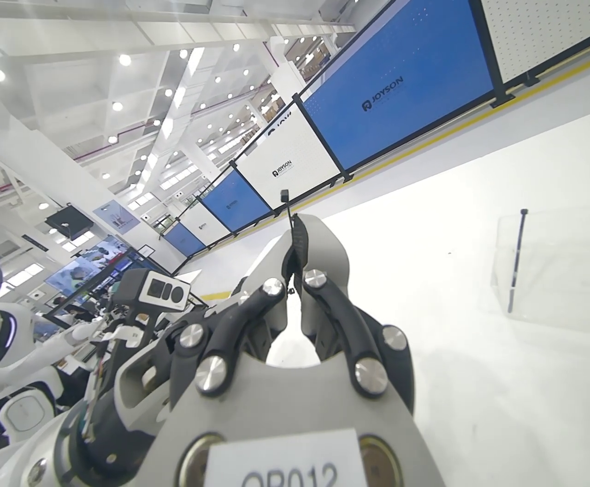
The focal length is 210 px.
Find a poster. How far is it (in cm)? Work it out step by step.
Position in the image: (113, 213)
Opposite edges: (109, 225), (124, 207)
Size in pixels = sqrt((124 - 109)^2 + (225 - 207)^2) = 23 px
Actual size: about 48.6 cm
Distance from the camera = focal length * actual size / size in pixels = 210 * 48.6 / 23 = 443.7 cm
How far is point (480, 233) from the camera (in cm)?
25.9
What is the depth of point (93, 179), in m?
4.49
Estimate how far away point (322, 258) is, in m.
0.11
